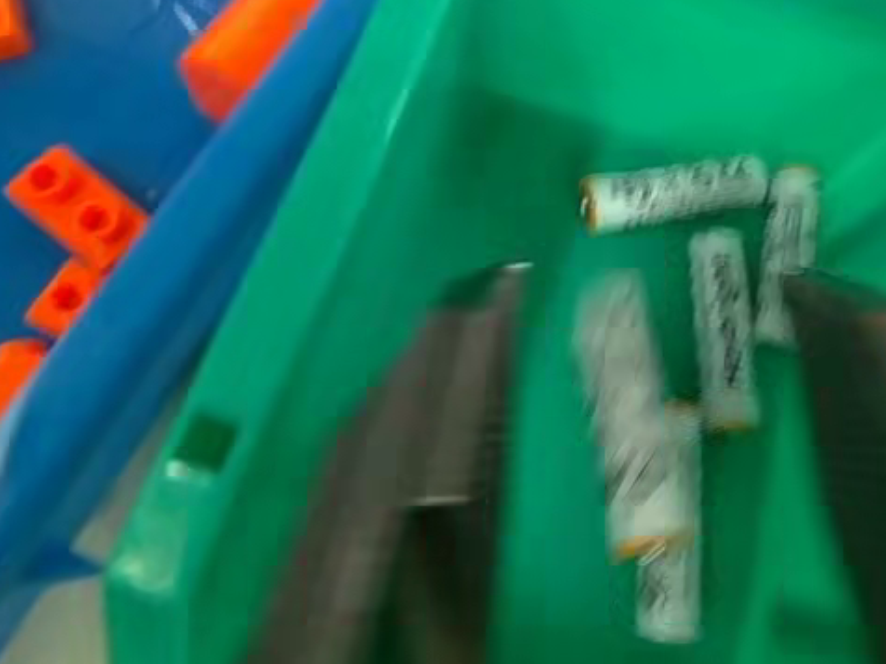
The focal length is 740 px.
Input: What does the batteries at (672,192) measure across? Answer in mm.
Output: 14 millimetres
